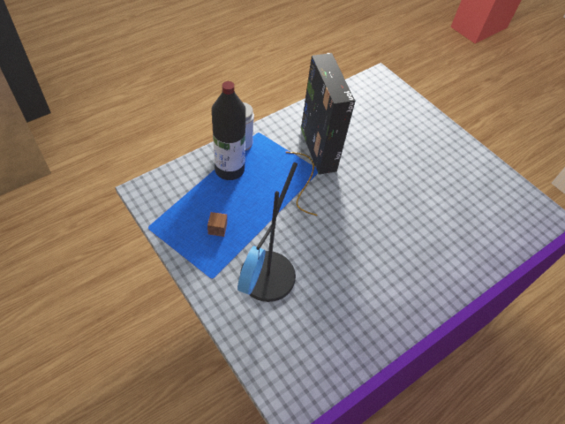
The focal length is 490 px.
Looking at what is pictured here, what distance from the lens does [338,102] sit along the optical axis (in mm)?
1220

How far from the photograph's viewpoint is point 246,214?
52.75 inches

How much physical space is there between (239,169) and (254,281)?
1.385ft

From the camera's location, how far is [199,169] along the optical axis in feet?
4.661

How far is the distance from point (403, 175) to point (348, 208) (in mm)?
217

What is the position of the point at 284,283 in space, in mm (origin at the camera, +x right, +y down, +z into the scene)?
(5, 178, 1215)

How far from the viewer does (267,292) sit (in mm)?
1197

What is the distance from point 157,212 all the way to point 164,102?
4.380 ft

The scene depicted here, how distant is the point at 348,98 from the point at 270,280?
49.1 cm

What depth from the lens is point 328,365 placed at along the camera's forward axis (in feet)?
3.681

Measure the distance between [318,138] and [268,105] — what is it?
4.011 ft

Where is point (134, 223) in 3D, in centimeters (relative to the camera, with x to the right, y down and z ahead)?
(-63.5, 4.8, 207.1)

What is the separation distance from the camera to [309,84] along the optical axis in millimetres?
1380

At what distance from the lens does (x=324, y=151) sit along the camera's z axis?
4.462 feet

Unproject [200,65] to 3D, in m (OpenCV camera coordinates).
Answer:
(-0.451, -0.808, 2.689)

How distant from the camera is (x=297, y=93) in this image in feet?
8.578

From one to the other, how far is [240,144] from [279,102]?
132.4cm

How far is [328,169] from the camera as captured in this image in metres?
1.432
